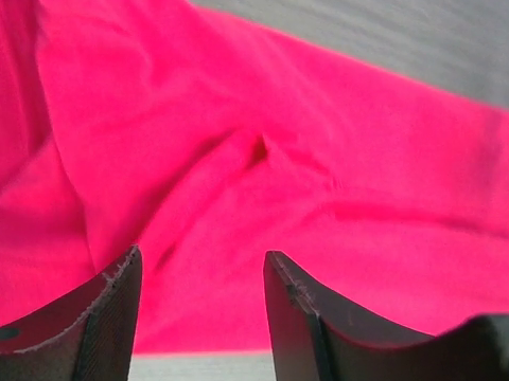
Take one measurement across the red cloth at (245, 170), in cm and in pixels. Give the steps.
Physical size ≈ 21.3 cm
Endpoints: (233, 349), (255, 25)
Size in the image = √((255 − 233)² + (349 − 25)²) = 325 px
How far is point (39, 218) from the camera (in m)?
0.208
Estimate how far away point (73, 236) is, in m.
0.214
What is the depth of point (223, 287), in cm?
25.8
